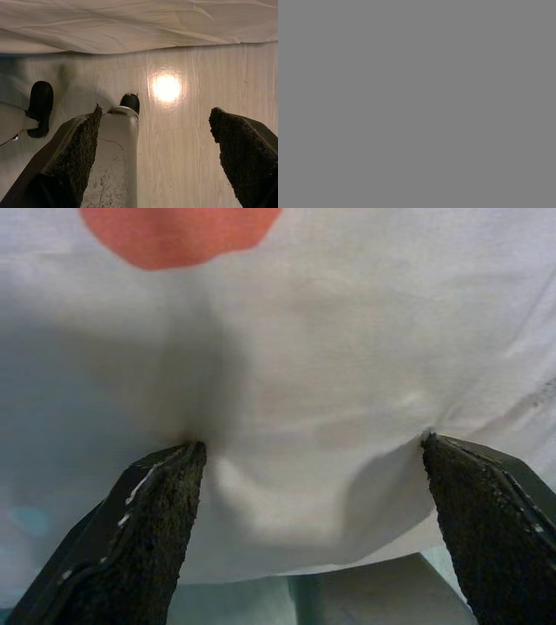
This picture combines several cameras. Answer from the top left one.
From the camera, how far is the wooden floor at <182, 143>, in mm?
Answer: About 674 millimeters.
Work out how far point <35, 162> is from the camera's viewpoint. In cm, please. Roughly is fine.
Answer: About 6 centimeters.
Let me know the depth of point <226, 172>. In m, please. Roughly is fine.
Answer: About 0.09 meters.
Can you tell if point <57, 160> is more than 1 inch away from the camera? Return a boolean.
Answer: True
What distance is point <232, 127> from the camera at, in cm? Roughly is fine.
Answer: About 8 centimeters.
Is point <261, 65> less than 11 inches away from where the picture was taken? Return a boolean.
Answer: False
